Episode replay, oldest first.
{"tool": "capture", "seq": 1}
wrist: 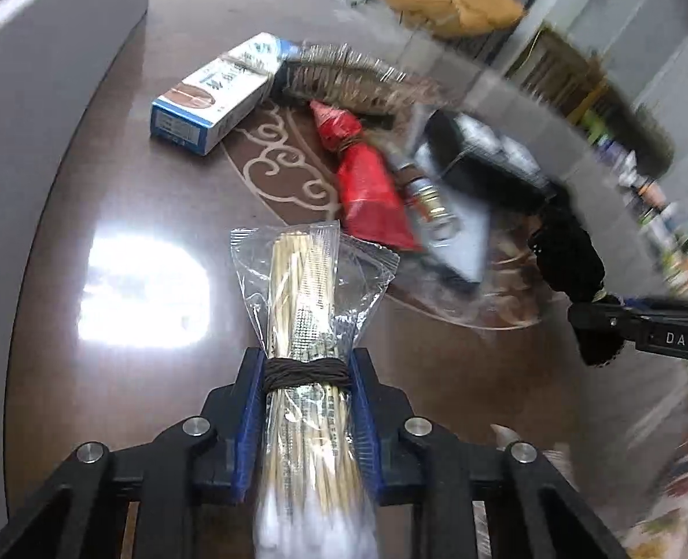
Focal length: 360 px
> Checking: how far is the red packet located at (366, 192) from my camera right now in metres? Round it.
The distance between the lens and the red packet located at (366, 192) is 0.20 m.
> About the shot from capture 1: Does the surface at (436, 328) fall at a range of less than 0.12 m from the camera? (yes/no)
no
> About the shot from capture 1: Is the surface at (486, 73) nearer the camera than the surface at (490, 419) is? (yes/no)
no
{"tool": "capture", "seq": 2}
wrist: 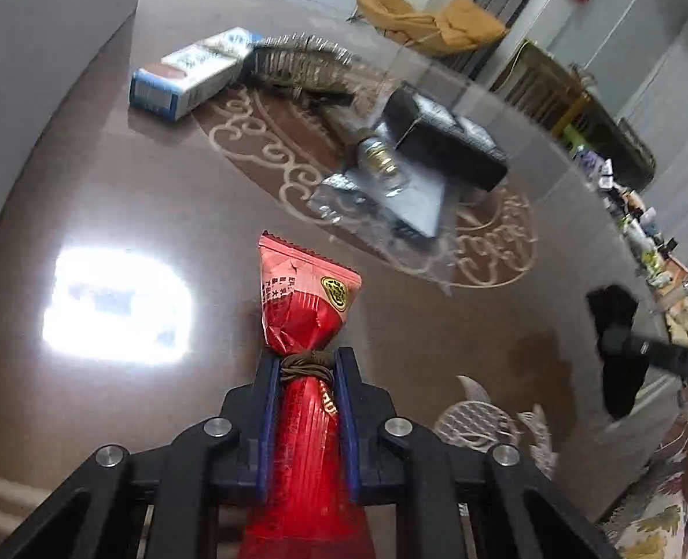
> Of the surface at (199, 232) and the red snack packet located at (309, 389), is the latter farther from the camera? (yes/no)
no
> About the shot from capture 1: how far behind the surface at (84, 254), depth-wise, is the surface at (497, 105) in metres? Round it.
The depth of the surface at (497, 105) exceeds that of the surface at (84, 254) by 0.34 m.
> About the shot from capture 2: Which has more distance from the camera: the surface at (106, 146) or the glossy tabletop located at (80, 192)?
Comparing how far the glossy tabletop located at (80, 192) and the surface at (106, 146) are from the camera, the farther is the surface at (106, 146).
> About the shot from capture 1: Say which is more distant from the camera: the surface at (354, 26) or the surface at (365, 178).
Out of the surface at (354, 26) and the surface at (365, 178), the one further from the camera is the surface at (354, 26).
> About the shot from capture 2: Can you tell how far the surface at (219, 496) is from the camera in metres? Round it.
From the lens, the surface at (219, 496) is about 0.06 m away.
